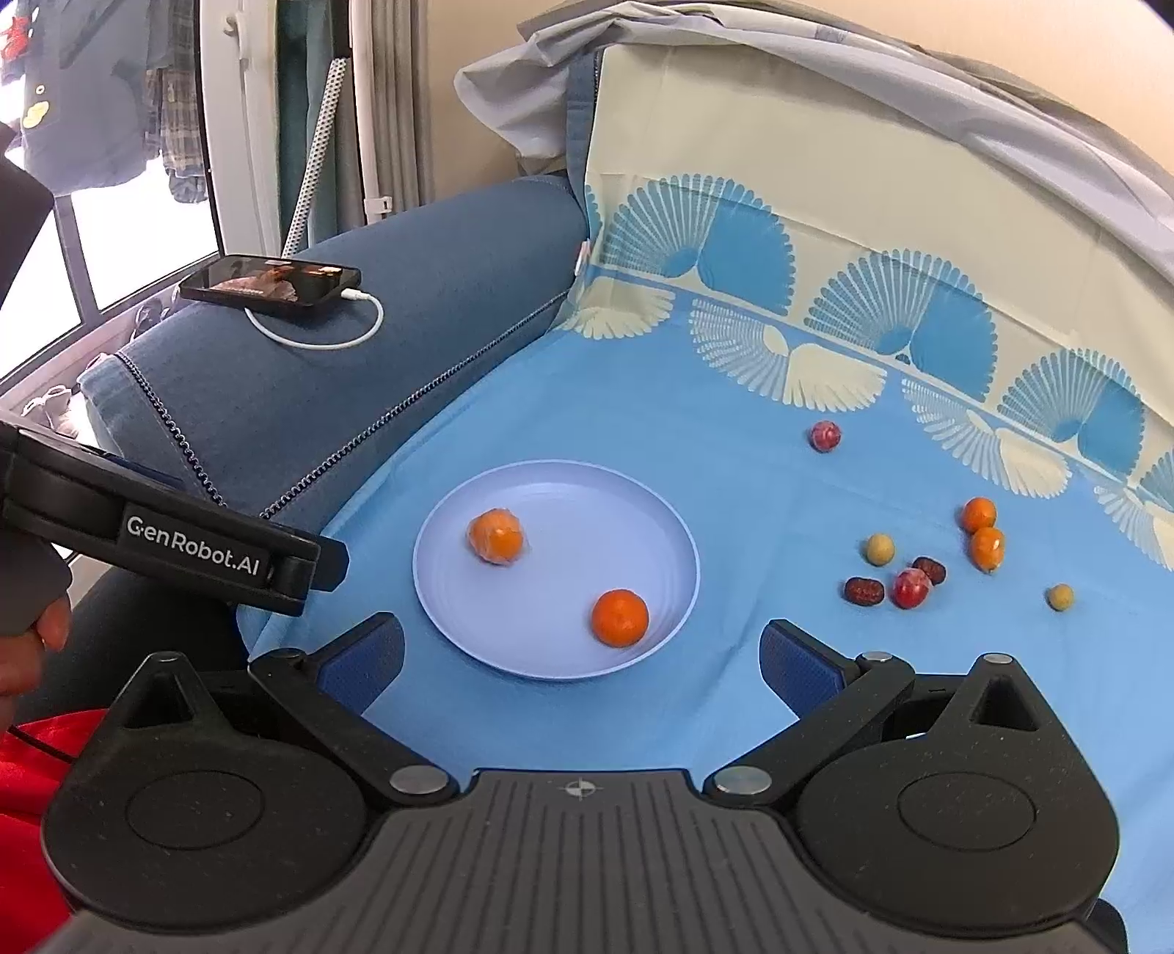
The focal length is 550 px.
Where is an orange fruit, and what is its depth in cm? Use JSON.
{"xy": [621, 614], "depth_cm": 33.3}
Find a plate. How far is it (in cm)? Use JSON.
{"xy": [596, 528], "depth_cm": 41.5}
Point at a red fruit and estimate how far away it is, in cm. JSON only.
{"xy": [910, 588], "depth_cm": 36.7}
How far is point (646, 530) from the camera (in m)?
0.41
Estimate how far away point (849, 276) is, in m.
0.59
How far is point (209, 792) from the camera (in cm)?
4.6
